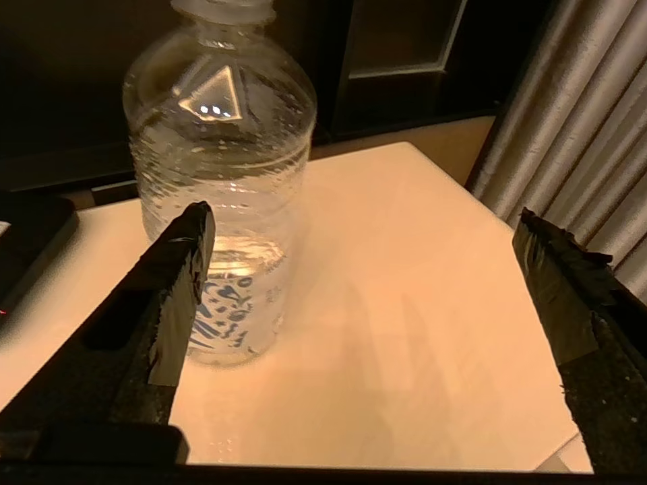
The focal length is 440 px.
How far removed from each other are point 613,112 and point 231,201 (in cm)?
65.6

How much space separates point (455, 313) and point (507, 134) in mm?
562

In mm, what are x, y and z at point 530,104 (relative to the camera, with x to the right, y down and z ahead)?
(330, -220, 684)

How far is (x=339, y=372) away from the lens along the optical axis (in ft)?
0.80

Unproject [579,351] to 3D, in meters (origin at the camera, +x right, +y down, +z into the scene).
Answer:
(0.055, 0.023, 0.092)

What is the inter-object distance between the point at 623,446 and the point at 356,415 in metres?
0.17

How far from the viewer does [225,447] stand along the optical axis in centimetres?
20.6

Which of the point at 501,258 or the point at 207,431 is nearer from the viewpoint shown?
the point at 207,431

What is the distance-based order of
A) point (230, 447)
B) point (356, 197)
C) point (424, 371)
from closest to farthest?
point (230, 447), point (424, 371), point (356, 197)

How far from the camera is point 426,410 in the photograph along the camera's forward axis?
0.23m

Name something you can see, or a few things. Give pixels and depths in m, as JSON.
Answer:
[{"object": "curtain", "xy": [633, 121], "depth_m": 0.569}, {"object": "bottle", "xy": [223, 168], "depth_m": 0.145}]

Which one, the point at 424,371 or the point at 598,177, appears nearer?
the point at 424,371

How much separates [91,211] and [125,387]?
0.27 metres

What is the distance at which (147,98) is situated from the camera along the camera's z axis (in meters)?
0.14

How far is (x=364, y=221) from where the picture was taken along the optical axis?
34.6 centimetres

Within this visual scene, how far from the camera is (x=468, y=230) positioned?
1.167ft

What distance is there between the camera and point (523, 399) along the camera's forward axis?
247 millimetres

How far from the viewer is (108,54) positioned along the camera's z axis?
1.281 feet
